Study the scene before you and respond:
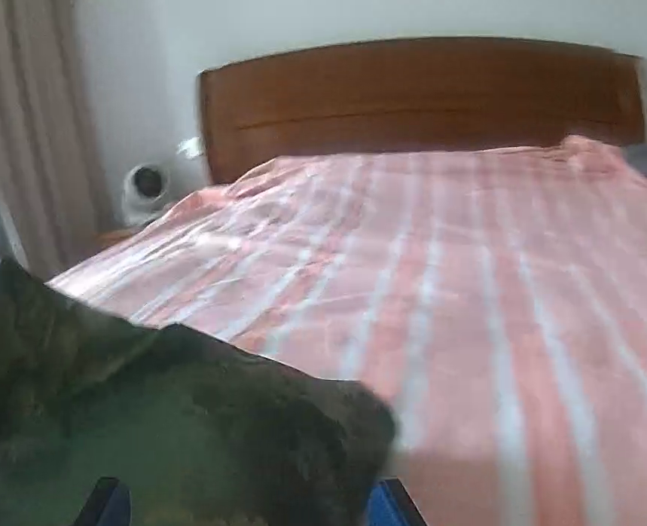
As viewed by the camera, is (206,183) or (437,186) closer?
(437,186)

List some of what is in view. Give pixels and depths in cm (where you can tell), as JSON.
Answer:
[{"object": "garment", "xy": [120, 451]}, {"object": "wooden headboard", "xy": [422, 97], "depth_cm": 158.4}]

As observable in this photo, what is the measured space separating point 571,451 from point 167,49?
84.98 inches

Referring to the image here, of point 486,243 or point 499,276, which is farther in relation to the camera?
point 486,243

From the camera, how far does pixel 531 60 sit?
1.426 meters

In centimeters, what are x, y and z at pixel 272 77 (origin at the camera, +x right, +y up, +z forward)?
(-17.5, 75.3, 175.9)

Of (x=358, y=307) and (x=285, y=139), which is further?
(x=285, y=139)

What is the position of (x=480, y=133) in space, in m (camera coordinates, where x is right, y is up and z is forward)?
(0.557, 0.473, 1.536)

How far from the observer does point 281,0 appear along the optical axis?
1710 millimetres

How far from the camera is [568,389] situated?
1.506 ft

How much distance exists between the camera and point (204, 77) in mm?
1848

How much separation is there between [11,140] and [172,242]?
122.4cm

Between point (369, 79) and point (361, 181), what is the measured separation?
0.482m

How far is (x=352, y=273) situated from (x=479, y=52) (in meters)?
1.132

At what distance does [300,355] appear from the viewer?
0.568 metres

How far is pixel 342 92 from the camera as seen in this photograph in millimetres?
1680

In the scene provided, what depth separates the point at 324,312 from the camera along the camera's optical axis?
69.3cm

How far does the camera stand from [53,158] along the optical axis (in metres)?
1.941
